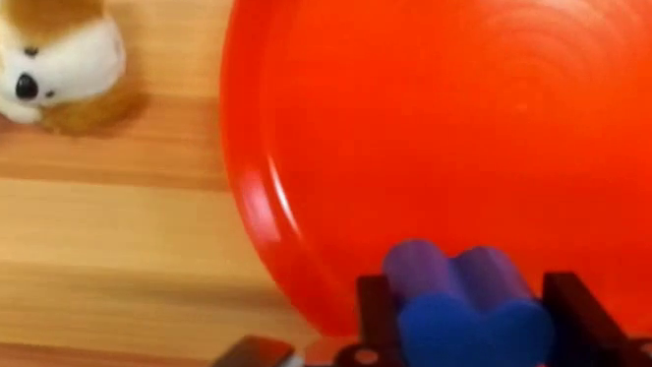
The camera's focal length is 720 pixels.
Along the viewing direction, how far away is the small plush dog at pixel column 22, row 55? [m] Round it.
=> 0.21 m
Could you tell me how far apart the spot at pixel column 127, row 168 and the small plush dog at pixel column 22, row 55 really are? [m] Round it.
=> 0.05 m
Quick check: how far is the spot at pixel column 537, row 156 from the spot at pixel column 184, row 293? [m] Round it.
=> 0.12 m
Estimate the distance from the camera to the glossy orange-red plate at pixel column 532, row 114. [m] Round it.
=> 0.22 m
